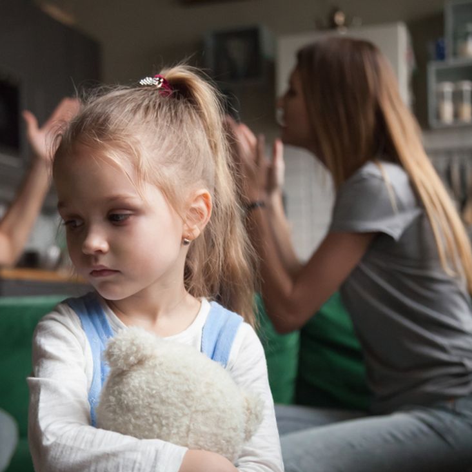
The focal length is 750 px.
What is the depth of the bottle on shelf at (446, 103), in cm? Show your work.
Opposite edges: (445, 81), (445, 125)
Physical size ≈ 26.6 cm
Size in the image = 125 − 81 = 44 px
Distance from the camera = focal length × physical size / size in the image = 750 × 26.6 / 44 = 453.4 cm
